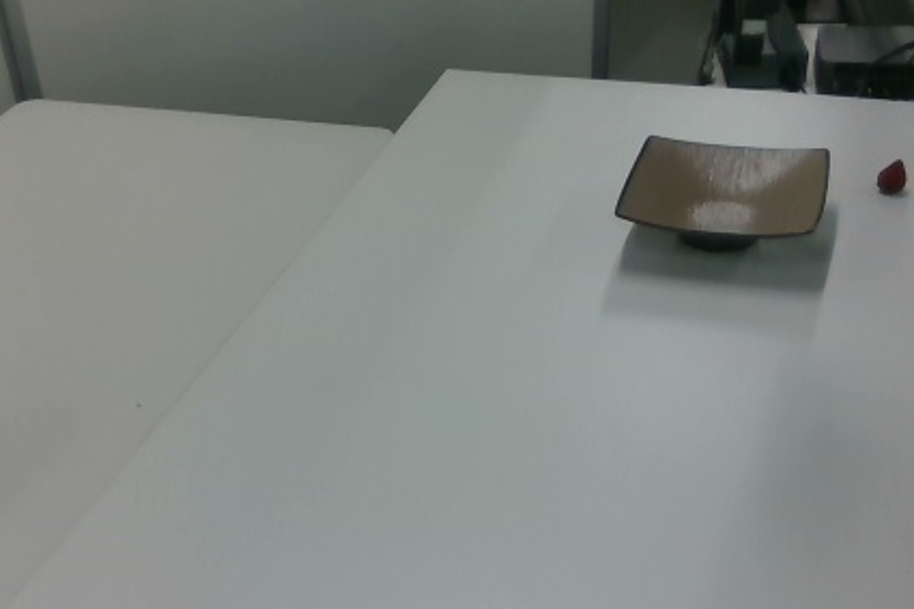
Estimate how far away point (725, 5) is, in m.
1.10
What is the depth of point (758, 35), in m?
1.01
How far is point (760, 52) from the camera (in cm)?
102.7
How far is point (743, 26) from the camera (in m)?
1.02
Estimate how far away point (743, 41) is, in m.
1.02
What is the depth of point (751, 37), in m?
1.01
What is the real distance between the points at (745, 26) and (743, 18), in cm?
0.7
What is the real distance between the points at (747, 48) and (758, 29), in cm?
1.6
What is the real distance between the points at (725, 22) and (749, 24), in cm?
10.3
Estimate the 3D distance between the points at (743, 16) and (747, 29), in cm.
1.3
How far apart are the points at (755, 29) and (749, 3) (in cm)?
3.4
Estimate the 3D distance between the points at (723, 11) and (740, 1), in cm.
9.9
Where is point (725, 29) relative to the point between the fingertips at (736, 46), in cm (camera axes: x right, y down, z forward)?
0.1, -2.5, 3.6
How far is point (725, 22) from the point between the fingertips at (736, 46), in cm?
4.4
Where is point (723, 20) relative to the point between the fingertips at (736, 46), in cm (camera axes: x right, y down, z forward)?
-0.2, -3.1, 3.2
